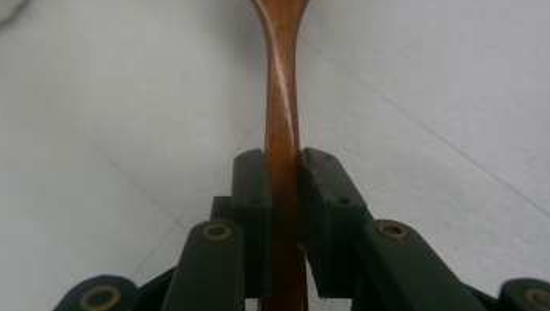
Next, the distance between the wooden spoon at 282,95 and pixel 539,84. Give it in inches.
~4.4 in
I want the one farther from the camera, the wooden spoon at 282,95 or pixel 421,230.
pixel 421,230
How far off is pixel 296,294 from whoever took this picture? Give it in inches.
~3.4 in
